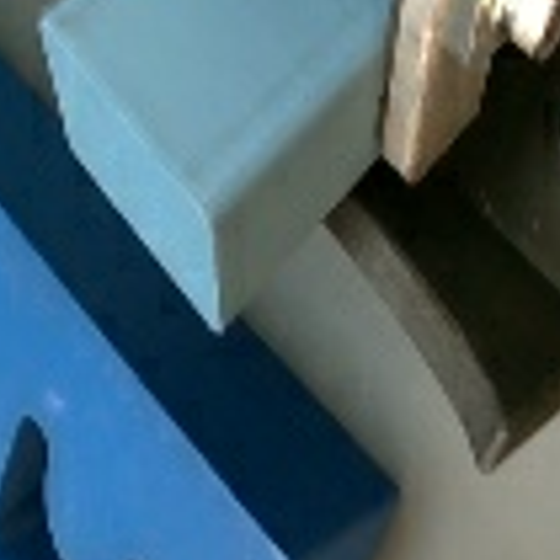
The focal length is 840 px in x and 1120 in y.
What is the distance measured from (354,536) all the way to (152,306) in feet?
0.208

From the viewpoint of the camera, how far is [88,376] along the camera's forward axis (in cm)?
18.9

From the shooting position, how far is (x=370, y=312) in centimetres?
20.5

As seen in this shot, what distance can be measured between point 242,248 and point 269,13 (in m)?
0.029

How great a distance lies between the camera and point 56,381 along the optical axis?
0.638 feet

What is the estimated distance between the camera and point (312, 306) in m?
0.215

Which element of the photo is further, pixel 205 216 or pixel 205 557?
pixel 205 557

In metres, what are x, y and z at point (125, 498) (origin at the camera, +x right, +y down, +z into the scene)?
(-0.034, 0.035, 0.185)

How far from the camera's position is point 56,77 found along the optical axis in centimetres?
13.8

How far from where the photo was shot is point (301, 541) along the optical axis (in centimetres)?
16.9

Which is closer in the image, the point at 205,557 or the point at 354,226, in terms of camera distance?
the point at 354,226

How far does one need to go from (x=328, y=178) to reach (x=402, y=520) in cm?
9.0

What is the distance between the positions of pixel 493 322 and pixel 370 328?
2.76 inches

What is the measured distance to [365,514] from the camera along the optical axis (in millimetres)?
189

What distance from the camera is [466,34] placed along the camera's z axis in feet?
0.386

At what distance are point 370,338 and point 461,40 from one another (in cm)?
9.4

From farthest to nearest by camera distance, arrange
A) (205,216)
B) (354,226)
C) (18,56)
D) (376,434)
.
(18,56) → (376,434) → (354,226) → (205,216)

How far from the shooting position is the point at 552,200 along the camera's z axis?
174 mm

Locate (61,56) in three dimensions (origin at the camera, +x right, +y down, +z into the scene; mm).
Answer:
(-35, -27, 133)

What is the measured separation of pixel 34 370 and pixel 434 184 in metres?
0.098

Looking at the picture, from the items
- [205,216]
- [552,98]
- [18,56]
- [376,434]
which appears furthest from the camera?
[18,56]

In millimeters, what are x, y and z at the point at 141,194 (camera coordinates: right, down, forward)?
(-22, -10, 130)

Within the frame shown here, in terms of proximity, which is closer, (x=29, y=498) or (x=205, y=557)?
(x=205, y=557)
